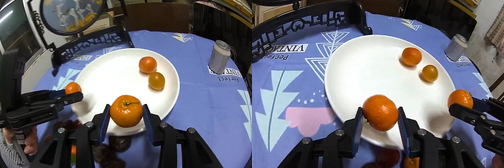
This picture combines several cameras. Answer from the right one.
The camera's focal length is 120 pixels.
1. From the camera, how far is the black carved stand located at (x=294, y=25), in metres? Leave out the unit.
0.207
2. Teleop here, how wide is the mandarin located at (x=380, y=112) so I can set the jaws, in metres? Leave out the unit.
0.031
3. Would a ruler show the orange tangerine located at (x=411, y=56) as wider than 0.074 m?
No.
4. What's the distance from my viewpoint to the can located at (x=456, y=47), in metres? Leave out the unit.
0.329
